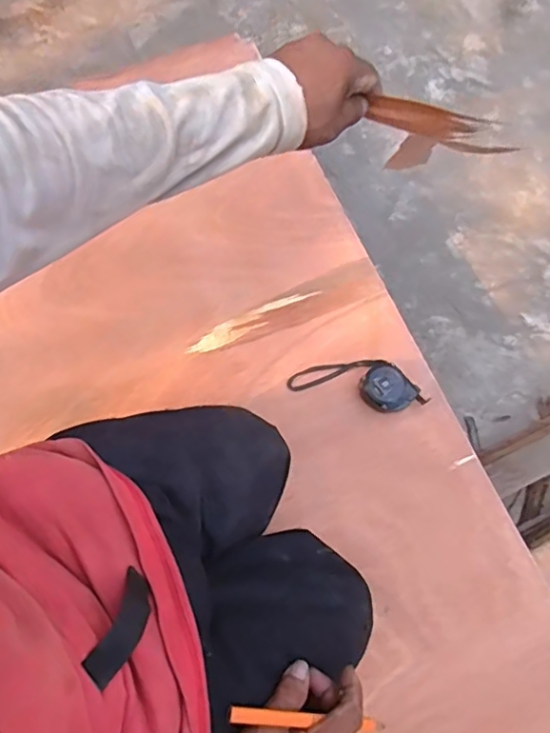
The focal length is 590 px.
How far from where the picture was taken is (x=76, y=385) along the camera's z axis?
767 mm

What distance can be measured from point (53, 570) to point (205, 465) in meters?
0.169

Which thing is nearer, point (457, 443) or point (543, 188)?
point (457, 443)

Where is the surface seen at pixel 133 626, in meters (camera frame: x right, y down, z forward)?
(-0.098, 0.180, 0.407)

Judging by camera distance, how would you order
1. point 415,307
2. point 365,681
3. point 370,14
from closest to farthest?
point 365,681, point 415,307, point 370,14

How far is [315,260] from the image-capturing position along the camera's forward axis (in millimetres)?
841

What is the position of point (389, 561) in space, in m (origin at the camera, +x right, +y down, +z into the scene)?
(0.141, 0.239, 0.722)

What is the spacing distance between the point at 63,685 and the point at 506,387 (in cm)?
80.6

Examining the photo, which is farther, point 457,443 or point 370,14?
point 370,14

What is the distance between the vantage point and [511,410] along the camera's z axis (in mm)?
947

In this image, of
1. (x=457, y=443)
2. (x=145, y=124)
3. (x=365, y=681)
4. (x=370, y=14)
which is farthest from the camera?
(x=370, y=14)

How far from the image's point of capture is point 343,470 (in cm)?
76.0

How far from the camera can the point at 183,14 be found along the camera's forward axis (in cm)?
107.4

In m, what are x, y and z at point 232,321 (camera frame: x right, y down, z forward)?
(-0.058, -0.062, 0.812)

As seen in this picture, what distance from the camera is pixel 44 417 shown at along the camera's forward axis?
2.470ft

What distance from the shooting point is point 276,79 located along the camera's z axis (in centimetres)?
42.6

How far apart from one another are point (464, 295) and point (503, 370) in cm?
14.1

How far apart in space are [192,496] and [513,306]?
69.8cm

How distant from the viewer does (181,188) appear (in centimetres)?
43.3

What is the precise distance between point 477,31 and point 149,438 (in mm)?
1005

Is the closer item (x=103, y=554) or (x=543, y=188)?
(x=103, y=554)

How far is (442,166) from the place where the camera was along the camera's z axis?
1.057 metres

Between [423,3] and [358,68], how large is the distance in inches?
33.31
